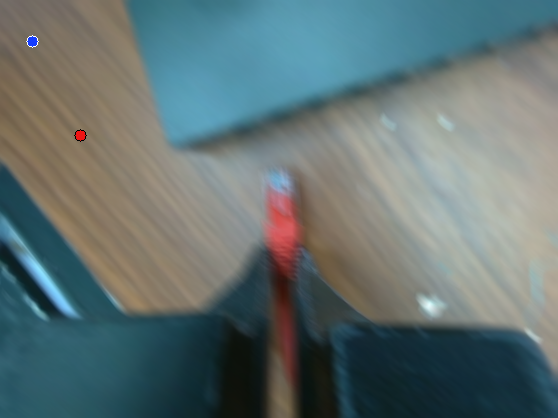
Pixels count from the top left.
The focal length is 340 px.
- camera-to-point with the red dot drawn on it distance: 163 mm
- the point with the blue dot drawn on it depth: 160 mm
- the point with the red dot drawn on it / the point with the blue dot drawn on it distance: 49 mm
